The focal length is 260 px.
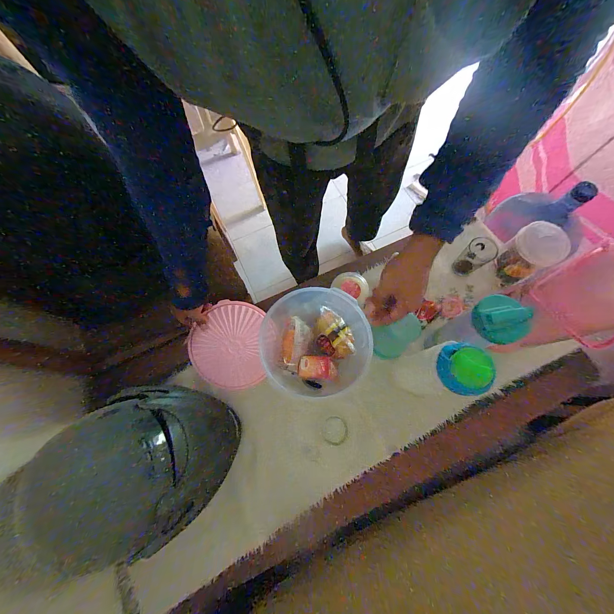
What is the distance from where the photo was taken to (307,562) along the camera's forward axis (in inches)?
19.25

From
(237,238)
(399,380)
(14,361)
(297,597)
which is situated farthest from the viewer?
(237,238)

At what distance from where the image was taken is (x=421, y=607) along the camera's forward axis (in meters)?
0.42

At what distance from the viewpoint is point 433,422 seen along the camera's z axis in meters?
0.57

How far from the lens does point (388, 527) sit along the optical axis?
0.50 metres

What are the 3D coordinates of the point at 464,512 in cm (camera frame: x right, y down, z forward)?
(28.3, 37.0, 46.6)

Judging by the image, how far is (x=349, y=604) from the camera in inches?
17.76

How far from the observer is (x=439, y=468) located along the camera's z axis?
20.54 inches

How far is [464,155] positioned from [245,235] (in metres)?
1.07

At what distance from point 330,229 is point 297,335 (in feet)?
2.21

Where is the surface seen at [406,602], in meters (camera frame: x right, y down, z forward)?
(0.166, 0.495, 0.433)

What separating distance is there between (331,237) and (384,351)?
0.62m

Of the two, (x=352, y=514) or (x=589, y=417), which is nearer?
(x=589, y=417)

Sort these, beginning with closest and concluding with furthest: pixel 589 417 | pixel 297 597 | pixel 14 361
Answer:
pixel 14 361 < pixel 589 417 < pixel 297 597

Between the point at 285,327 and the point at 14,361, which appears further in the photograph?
the point at 285,327

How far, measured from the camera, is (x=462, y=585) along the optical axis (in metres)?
0.41

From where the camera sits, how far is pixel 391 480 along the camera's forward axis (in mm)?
542

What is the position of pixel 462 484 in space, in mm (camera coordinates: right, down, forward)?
(295, 335, 490)

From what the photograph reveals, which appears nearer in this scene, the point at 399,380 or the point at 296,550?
the point at 296,550

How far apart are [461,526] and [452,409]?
0.652 feet

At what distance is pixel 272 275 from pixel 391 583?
3.562 ft

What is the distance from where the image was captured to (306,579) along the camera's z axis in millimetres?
474

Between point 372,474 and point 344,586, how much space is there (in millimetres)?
184
